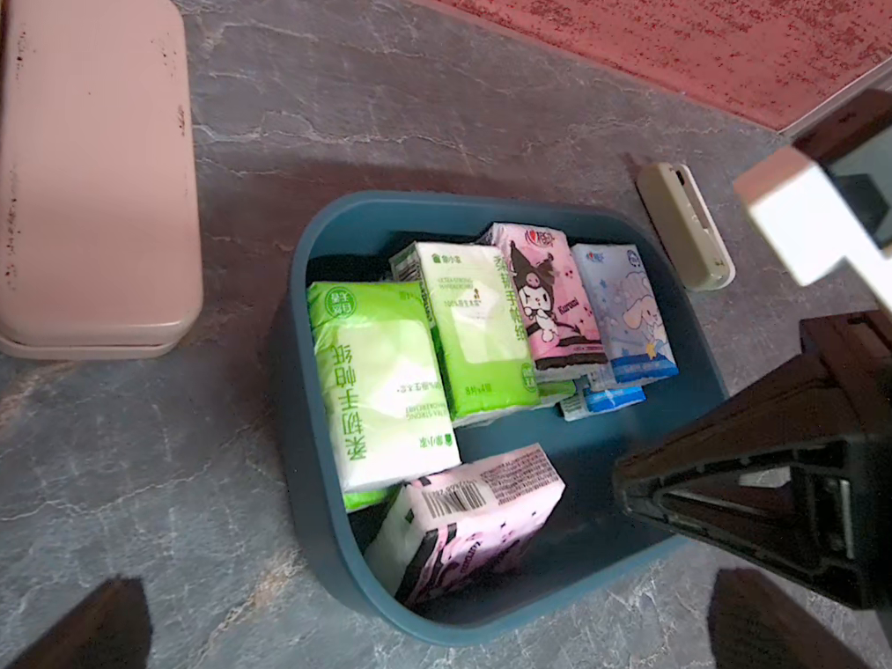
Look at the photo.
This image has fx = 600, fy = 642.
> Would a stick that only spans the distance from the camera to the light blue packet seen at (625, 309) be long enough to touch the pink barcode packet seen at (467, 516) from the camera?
yes
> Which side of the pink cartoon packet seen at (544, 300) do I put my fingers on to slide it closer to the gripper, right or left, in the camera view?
right
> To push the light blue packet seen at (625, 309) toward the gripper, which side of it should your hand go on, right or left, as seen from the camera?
right
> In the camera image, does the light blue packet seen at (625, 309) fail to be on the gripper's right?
no
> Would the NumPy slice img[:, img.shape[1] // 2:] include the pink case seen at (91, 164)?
no
